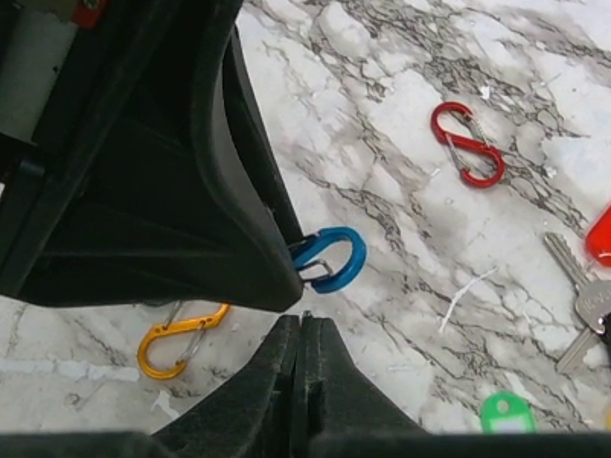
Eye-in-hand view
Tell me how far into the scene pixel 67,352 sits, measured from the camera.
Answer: 10.4 in
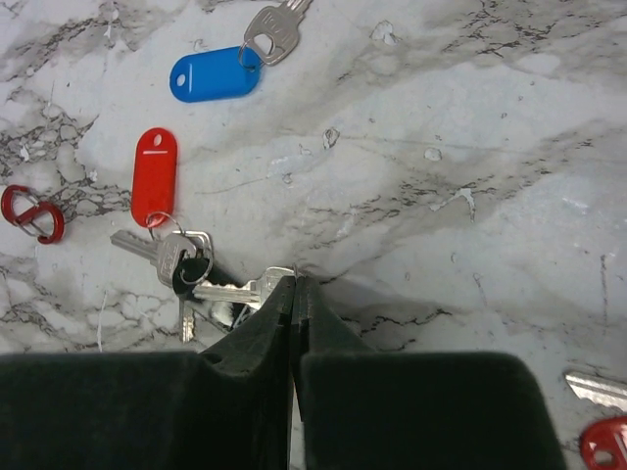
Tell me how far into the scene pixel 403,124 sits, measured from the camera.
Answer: 5.9 in
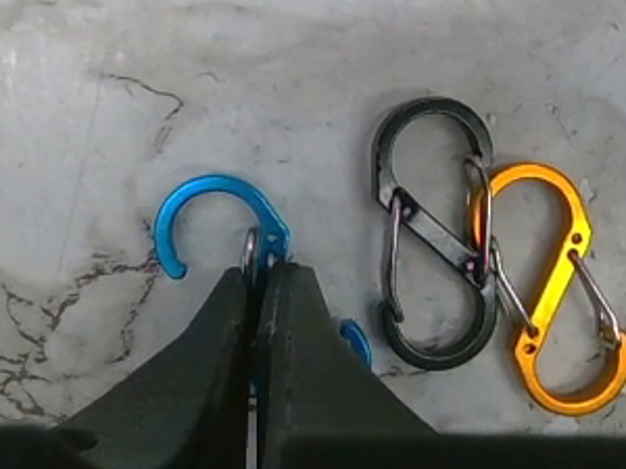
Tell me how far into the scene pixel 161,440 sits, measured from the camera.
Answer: 2.9 in
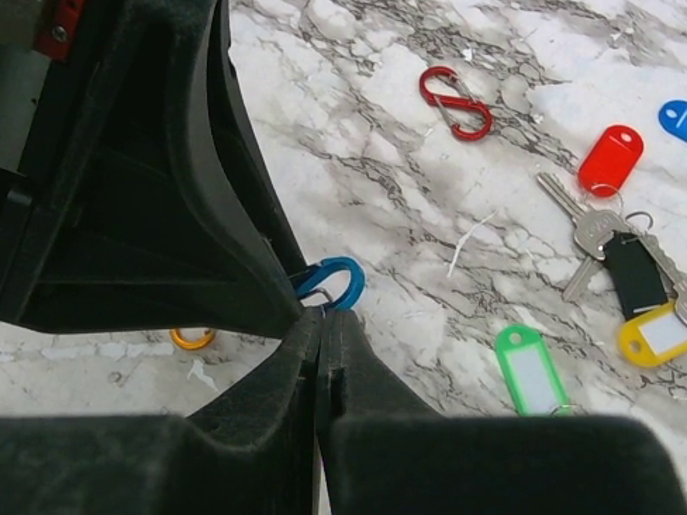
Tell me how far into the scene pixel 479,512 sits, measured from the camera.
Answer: 1.2 in
